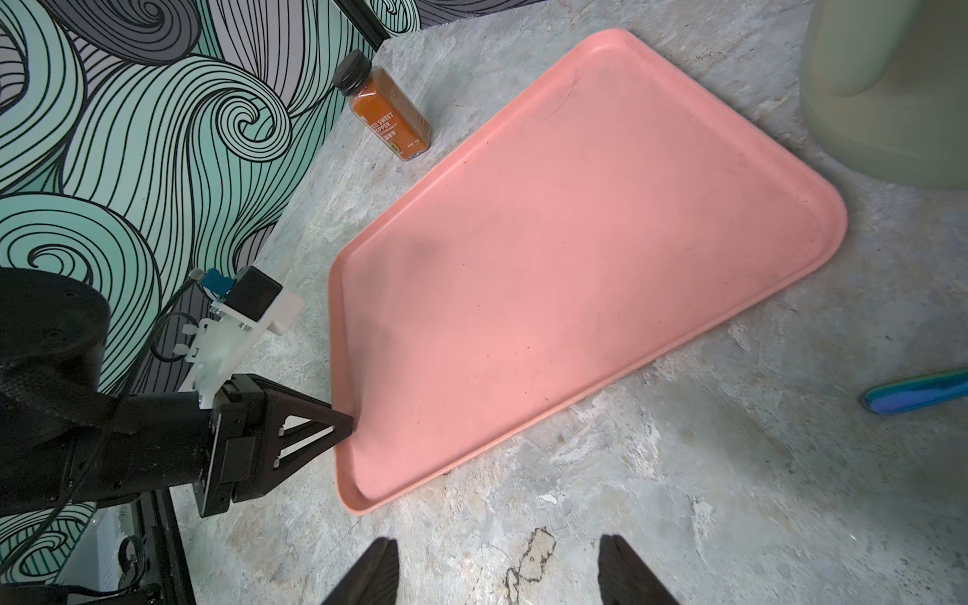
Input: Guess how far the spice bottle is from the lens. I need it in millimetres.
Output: 369
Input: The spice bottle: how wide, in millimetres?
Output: 53
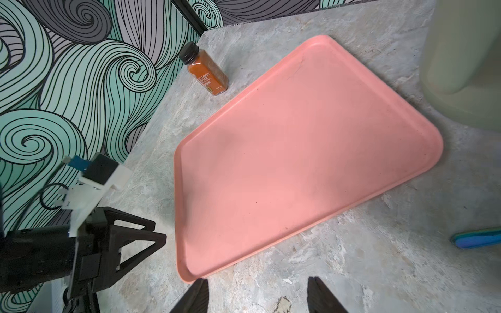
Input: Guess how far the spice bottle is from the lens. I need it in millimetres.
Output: 371
